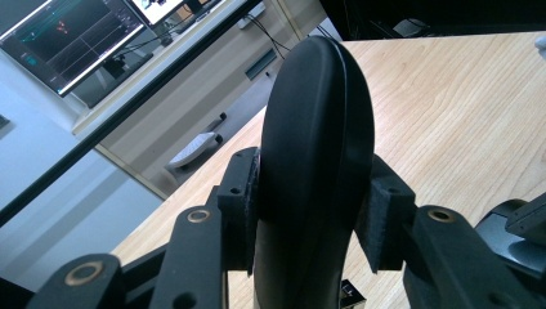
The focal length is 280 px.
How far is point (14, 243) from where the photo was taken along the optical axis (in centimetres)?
122.6

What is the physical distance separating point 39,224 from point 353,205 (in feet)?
5.312

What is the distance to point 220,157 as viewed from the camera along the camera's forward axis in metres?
0.560

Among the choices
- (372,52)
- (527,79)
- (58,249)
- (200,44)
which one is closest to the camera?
(527,79)

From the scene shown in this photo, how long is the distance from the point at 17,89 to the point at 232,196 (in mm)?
1546

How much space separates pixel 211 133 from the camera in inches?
80.64

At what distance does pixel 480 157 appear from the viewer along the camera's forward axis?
262 millimetres

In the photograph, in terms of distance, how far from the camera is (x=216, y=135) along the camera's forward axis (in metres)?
2.065

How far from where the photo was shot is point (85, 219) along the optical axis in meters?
1.332

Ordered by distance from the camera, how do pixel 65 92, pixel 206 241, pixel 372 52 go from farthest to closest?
1. pixel 65 92
2. pixel 372 52
3. pixel 206 241

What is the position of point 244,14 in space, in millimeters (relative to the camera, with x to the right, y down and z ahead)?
(-126, -593, 1182)

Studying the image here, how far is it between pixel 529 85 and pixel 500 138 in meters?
0.075

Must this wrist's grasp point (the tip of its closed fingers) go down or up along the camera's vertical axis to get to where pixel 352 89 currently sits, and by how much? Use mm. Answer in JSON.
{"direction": "up", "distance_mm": 25}

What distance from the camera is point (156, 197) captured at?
148.8 cm

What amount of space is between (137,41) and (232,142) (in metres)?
1.584

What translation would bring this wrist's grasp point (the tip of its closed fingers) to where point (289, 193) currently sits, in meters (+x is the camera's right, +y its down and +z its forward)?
(-0.005, 0.004, -0.032)

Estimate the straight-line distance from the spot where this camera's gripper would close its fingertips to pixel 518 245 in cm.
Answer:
18.5

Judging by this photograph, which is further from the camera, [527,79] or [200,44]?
[200,44]

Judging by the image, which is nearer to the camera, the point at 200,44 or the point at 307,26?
the point at 200,44

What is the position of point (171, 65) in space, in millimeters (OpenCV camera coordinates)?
(-402, -354, 1103)

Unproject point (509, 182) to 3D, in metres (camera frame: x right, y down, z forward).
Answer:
(0.199, 0.023, 0.234)

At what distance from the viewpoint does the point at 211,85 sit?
153.7 centimetres

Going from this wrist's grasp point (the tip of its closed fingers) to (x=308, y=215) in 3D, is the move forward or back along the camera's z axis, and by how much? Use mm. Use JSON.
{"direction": "back", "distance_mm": 36}

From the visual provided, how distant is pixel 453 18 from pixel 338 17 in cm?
48.3

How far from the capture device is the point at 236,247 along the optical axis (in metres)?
0.078

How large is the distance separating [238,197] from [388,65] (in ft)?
1.489
